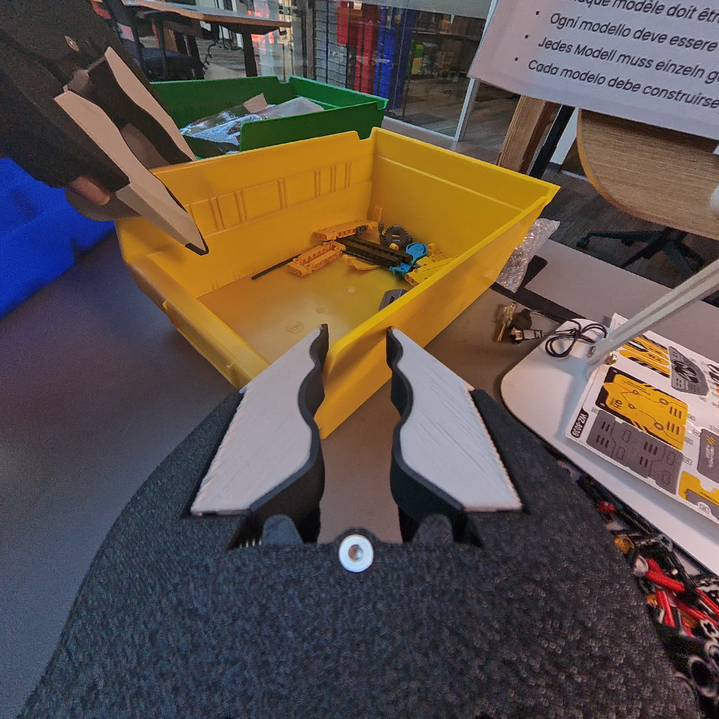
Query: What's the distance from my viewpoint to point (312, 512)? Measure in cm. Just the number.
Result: 16.9
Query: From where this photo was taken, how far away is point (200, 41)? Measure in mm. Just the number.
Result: 3669
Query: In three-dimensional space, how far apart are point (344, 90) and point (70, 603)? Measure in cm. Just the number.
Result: 66.0
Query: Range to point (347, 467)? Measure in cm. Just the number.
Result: 19.0
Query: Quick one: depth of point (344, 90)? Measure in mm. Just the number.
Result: 490
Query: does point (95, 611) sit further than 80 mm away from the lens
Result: Nope.
